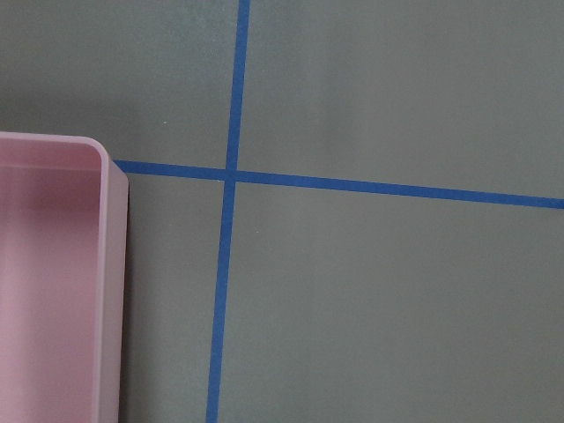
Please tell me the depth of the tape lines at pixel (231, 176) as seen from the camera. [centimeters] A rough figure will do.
36 cm.

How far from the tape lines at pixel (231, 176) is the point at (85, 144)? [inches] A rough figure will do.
5 in.

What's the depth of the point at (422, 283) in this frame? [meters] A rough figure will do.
0.39 m.

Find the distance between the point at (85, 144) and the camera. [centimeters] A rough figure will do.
25 cm.

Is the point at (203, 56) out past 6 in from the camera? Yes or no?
Yes.

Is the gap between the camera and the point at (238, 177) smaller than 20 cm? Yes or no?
No.

